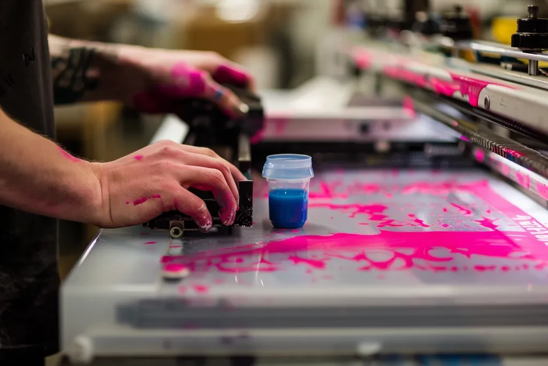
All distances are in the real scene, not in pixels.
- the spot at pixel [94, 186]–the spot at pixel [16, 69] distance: 21.0 cm.
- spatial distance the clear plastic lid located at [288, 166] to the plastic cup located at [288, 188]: 2.4 cm.
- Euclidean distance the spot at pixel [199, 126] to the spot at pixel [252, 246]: 36.9 cm.
